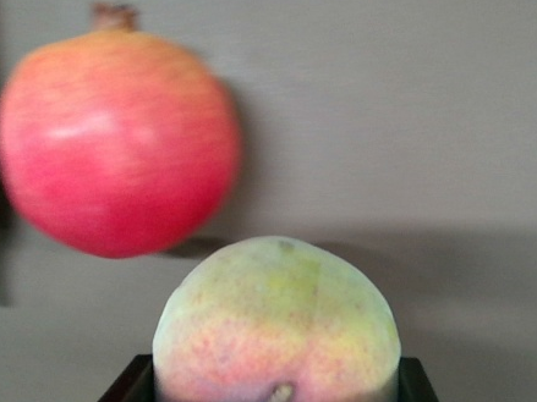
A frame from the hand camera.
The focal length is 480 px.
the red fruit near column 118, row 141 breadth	7.7 centimetres
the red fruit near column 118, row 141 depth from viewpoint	14.1 centimetres
